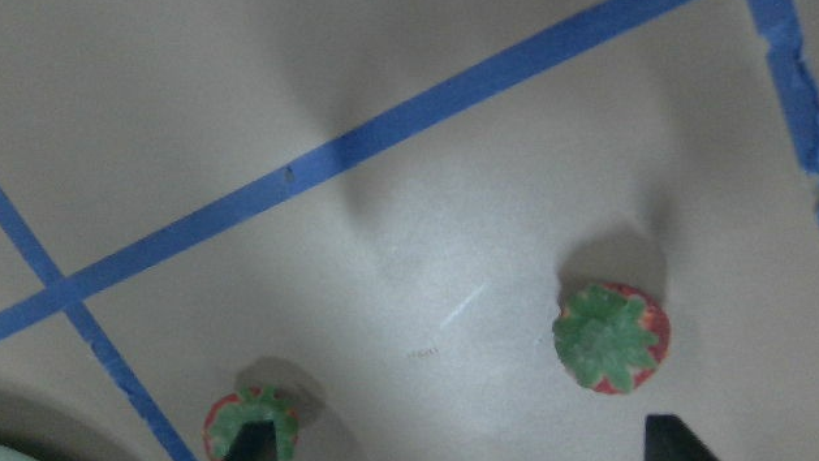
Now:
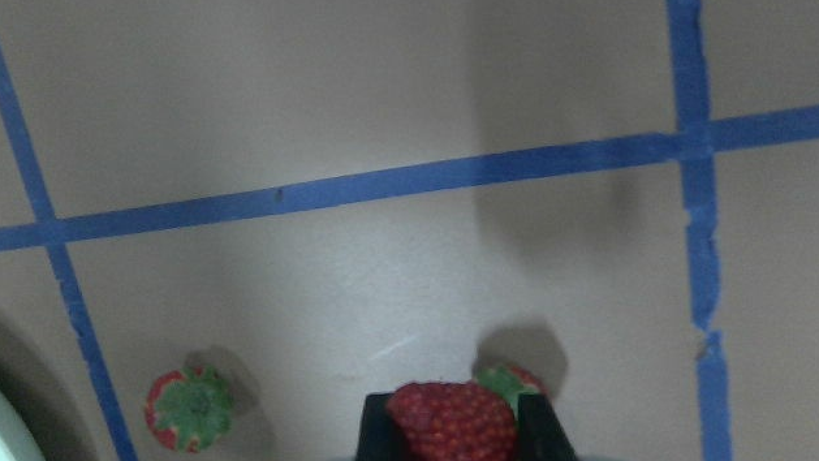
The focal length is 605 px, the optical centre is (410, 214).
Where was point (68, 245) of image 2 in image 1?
[86, 302]
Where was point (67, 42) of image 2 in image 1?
[10, 79]
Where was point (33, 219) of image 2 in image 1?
[41, 286]
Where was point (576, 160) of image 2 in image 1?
[612, 20]
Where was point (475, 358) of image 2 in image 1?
[559, 288]
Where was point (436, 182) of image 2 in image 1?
[458, 101]
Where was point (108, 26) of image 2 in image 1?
[47, 46]
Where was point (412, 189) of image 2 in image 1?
[433, 118]
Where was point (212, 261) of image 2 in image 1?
[240, 269]
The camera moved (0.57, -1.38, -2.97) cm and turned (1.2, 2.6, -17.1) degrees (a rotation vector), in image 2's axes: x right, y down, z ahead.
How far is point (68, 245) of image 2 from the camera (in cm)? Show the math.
Match in image 1: (86, 302)
Lens distortion: small
With the camera's turn undone = (86, 302) rotated by (-1.2, -2.6, 17.1) degrees = (36, 211)
Shift in y = 211 − 245 = -34 px
Pixels from centre = 211 − 214 = -3 px
Depth = (focal length × move down − pixels from centre × move ahead) / shift = (605 × (-1.38) − (-3) × (-2.97)) / (-34) = (-834.9 − 8.91) / (-34) = -843.81 / (-34) = 24.8 cm
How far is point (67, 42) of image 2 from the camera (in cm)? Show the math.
Match in image 1: (10, 79)
Lens distortion: small
With the camera's turn undone = (10, 79) rotated by (-1.2, -2.6, 17.1) degrees = (30, -30)
Shift in y = -30 − 42 = -72 px
Pixels from centre = -30 − 214 = -244 px
Depth = (focal length × move down − pixels from centre × move ahead) / shift = (605 × (-1.38) − (-244) × (-2.97)) / (-72) = (-834.9 − 724.68) / (-72) = -1559.58 / (-72) = 21.7 cm
